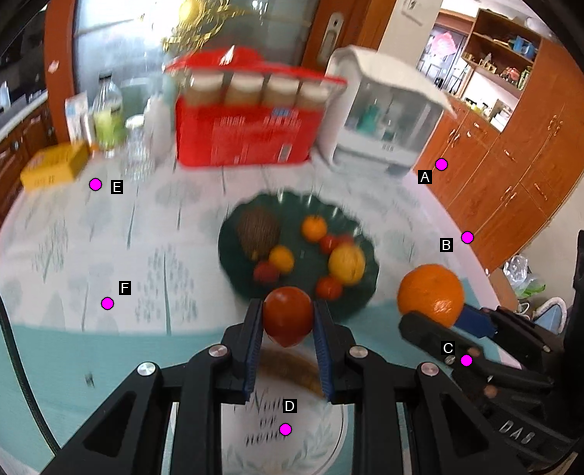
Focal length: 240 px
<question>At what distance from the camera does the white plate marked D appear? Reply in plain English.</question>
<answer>Its depth is about 20.0 cm.</answer>
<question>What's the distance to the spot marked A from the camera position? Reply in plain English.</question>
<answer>The depth is 173.2 cm.</answer>
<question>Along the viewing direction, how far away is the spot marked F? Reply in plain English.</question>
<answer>Around 23.1 cm.</answer>
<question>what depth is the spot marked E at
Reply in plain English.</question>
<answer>Maybe 34.8 cm.</answer>
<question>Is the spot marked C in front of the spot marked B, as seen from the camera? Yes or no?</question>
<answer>yes</answer>
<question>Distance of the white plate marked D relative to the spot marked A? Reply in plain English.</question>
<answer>Straight line: 221.2 cm.</answer>
